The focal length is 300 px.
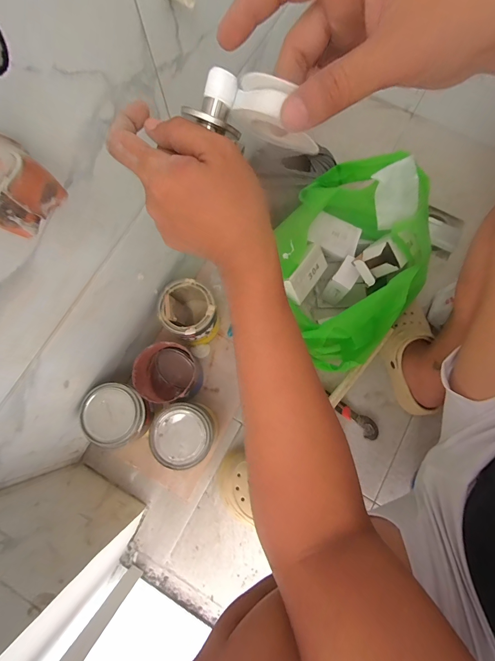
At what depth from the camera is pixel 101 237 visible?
358 millimetres

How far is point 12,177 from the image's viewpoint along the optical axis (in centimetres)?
19.6

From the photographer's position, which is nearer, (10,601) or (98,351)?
(10,601)

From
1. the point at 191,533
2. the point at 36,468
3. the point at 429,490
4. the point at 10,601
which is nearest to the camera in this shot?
the point at 10,601

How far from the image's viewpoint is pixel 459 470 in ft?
1.110

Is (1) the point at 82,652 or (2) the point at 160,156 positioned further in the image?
(1) the point at 82,652

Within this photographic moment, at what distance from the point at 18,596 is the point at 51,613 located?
0.192m

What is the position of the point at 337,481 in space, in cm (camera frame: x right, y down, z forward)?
(6.8, 11.5, 23.1)

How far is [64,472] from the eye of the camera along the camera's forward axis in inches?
21.70

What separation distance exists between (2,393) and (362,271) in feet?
1.758

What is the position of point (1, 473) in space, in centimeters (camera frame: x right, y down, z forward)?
(-33.7, 19.5, 41.5)

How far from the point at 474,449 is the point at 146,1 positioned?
1.834 feet

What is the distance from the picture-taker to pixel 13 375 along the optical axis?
34.9 centimetres

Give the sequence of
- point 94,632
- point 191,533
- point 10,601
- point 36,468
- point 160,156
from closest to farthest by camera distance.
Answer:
point 160,156 → point 10,601 → point 94,632 → point 36,468 → point 191,533

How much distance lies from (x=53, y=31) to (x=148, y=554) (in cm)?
74.0

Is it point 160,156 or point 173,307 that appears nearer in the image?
point 160,156

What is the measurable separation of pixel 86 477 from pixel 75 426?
120 millimetres

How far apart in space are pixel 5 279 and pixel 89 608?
53.7 cm

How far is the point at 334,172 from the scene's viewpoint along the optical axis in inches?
22.61

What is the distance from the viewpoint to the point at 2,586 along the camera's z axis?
0.308 m

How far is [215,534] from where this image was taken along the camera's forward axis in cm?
60.0

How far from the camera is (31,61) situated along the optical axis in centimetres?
22.0

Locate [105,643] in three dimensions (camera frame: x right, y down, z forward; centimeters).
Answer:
(-18.5, 40.6, 39.4)
